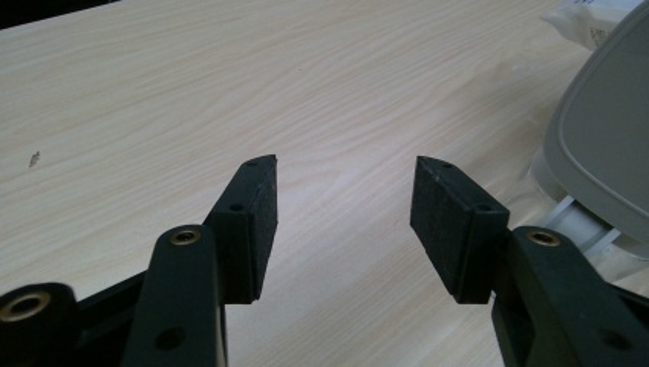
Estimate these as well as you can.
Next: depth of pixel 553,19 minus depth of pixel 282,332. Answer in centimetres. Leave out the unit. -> 5.5
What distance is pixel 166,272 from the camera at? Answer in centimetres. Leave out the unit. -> 6.3
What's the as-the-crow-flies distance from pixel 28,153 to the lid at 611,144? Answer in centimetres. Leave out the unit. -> 36.2
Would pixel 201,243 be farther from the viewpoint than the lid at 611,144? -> No
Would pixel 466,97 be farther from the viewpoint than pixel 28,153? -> Yes
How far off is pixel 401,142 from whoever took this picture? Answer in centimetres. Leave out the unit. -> 27.8
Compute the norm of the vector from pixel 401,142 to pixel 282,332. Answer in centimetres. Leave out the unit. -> 17.3
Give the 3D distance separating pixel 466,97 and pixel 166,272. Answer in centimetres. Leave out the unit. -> 31.7
